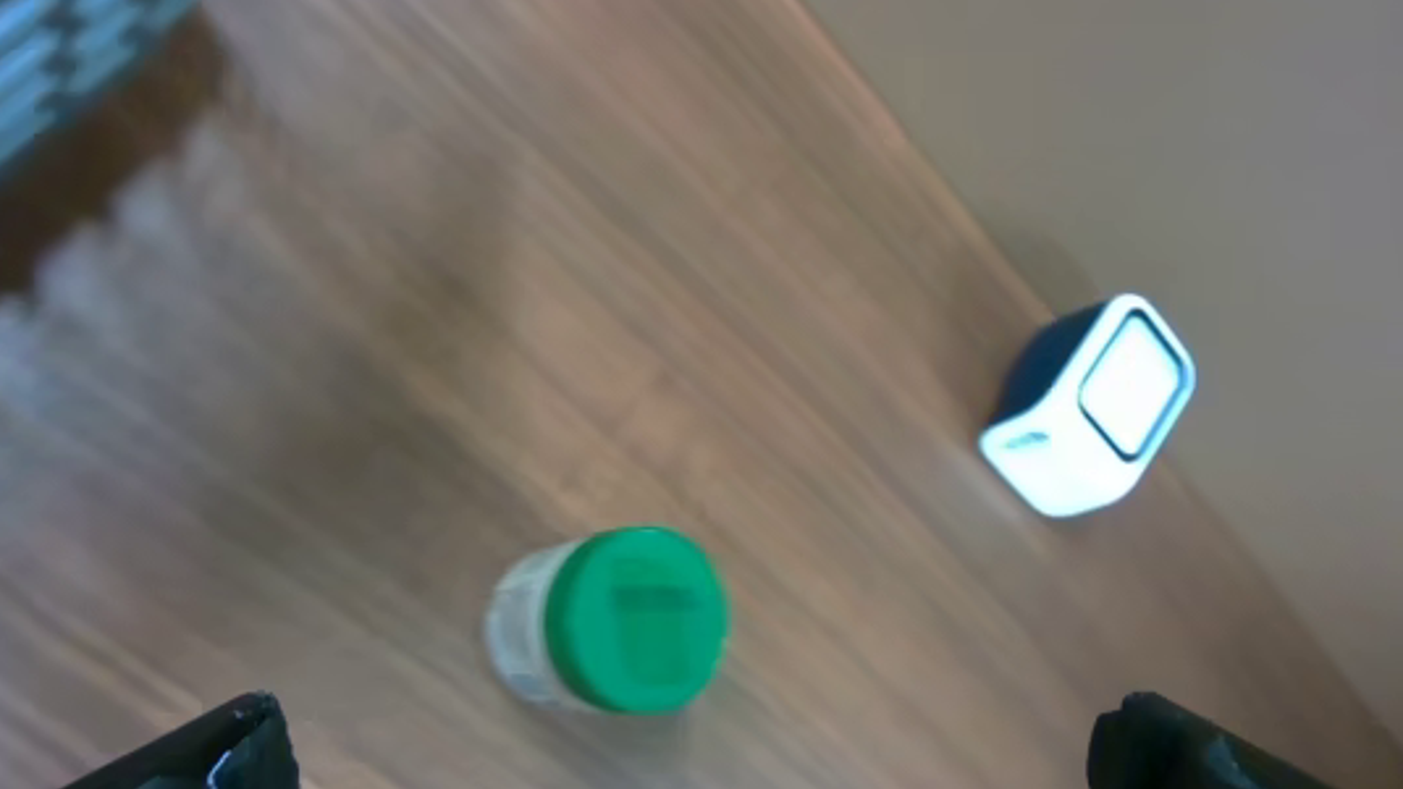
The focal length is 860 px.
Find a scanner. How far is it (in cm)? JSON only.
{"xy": [1092, 404], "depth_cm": 52.0}
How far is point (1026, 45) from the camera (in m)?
0.513
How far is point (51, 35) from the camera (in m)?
0.225
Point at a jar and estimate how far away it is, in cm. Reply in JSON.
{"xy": [622, 619], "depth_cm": 29.3}
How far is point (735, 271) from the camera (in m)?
0.473
